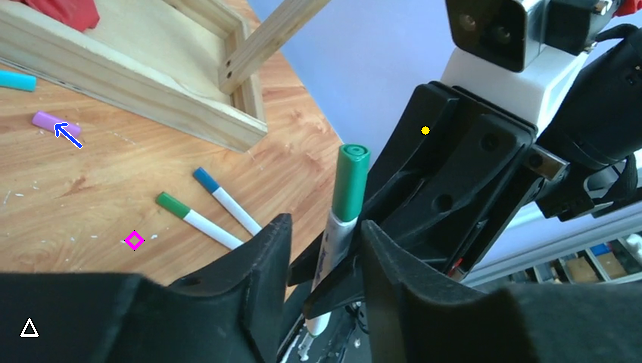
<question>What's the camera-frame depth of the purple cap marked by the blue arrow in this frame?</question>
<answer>26.2 cm.</answer>
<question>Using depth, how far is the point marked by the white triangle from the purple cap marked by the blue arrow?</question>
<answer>30.5 cm.</answer>
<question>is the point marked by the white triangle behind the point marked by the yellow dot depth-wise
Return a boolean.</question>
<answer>False</answer>
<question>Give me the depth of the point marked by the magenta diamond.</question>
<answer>27.4 cm.</answer>
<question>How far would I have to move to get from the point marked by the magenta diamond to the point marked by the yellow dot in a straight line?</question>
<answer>25.1 cm.</answer>
